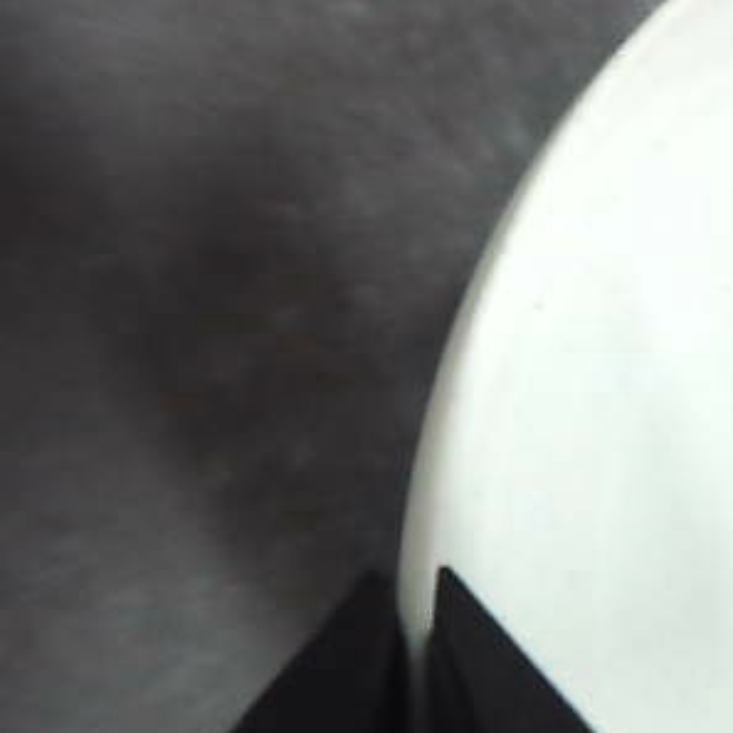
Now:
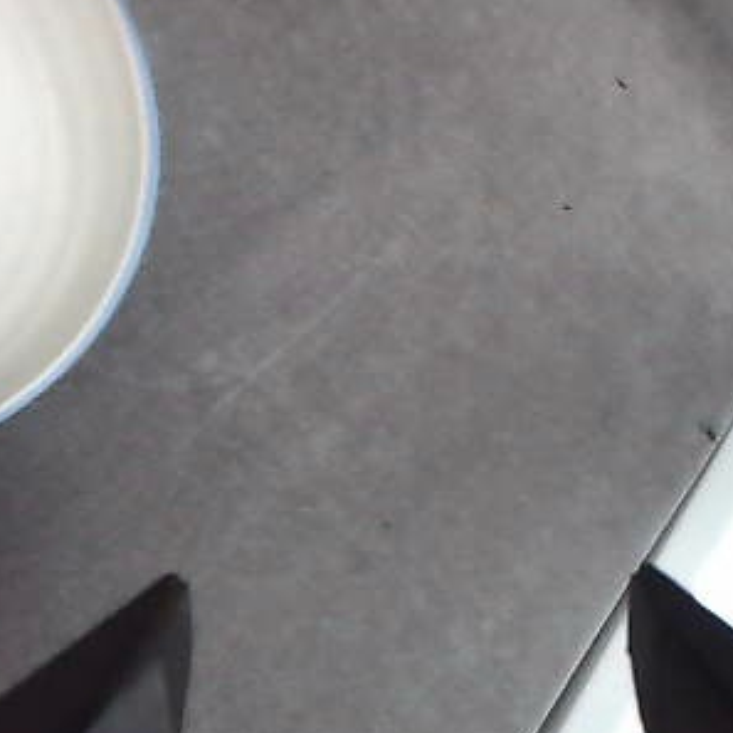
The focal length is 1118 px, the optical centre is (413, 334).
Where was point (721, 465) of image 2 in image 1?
out of view
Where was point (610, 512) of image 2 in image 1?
out of view
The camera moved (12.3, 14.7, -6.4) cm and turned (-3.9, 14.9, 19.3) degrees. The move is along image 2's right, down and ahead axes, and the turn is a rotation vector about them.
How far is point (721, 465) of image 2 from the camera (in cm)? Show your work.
Same point in image 1: out of view, so can't triangulate
Estimated depth ≈ 44.1 cm
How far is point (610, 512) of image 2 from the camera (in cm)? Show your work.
Same point in image 1: out of view, so can't triangulate
Estimated depth ≈ 40.4 cm
